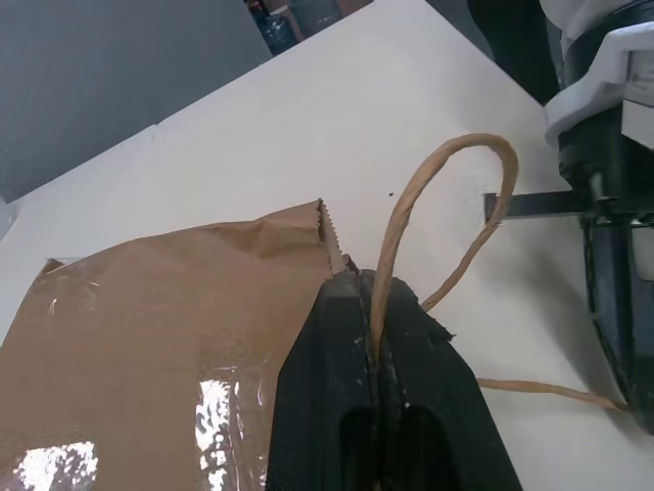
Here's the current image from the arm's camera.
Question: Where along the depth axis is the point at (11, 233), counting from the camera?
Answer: ~57.5 centimetres.

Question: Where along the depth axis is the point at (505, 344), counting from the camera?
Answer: ~17.3 centimetres.

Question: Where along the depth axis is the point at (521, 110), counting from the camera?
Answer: ~25.6 centimetres.

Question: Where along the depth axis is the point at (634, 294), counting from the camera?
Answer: ~13.3 centimetres.

